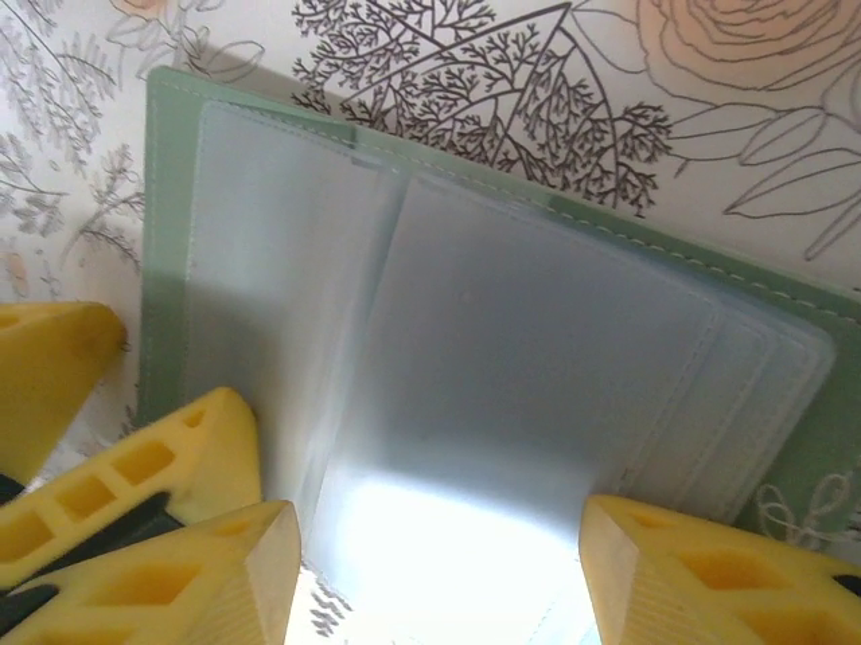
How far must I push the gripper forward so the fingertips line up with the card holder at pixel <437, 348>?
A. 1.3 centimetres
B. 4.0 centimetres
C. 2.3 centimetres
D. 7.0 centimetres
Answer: C
